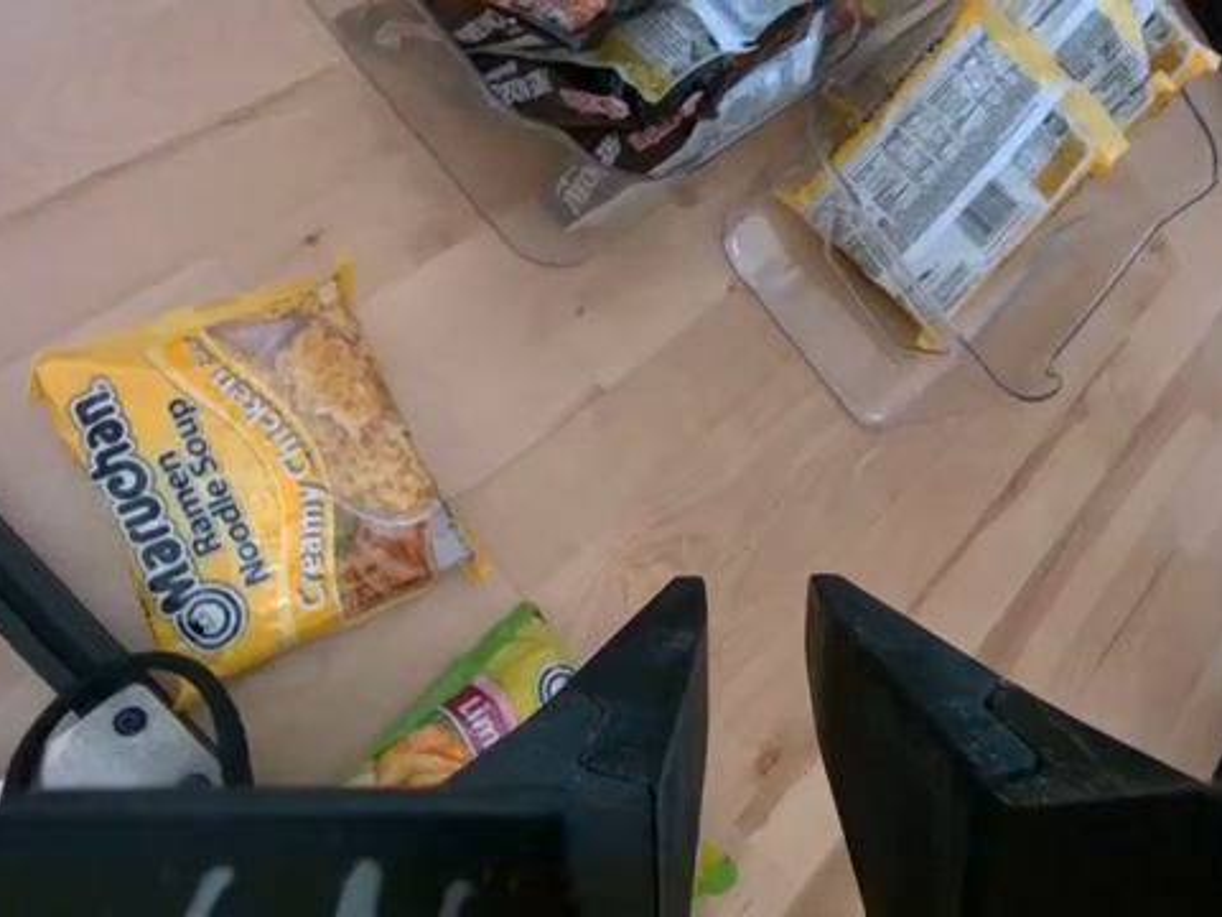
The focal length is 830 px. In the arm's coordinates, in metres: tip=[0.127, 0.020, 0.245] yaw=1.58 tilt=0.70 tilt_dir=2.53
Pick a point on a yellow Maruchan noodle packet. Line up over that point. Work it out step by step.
Yellow Maruchan noodle packet: at (232, 431)
Going straight down, the gripper lands at: (441, 631)
Error right in the picture ≈ -0.080 m
Error up in the picture ≈ 0.068 m
Picture right, in the arm's axes = (cos(yaw), sin(yaw)) = (cos(1.58), sin(1.58)) = (-0.009, 1.000)
Picture up, in the arm's axes = (-sin(yaw), cos(yaw)) = (-1.000, -0.009)
Move = error right × picture right + error up × picture up = -0.080 × (-0.009, 1.000) + 0.068 × (-1.000, -0.009) = (-0.067, -0.081) m
Goal = tip + move = (0.127, 0.020) + (-0.067, -0.081) = (0.060, -0.061) m
Distance to move = √((-0.067)² + (-0.081)²) = 0.105 m
Lined up already (within 0.02 m)? 0.105 ≥ 0.02, so no
